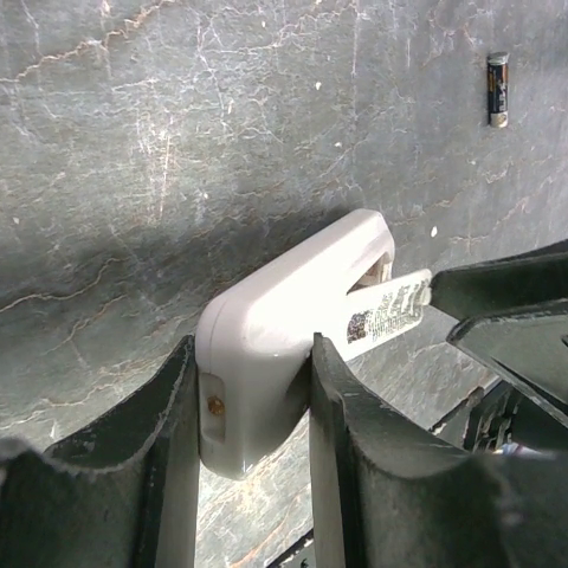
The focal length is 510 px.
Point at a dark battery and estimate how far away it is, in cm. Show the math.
Location: (497, 58)
Endpoints: (498, 52), (498, 127)
Size in pixels = 127 - 52 = 75 px
Actual size ~ 4.2 cm
Depth = focal length * actual size / size in pixels = 510 * 4.2 / 75 = 28.6 cm
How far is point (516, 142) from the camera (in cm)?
35.2
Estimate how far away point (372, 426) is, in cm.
8.6
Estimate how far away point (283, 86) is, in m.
0.17
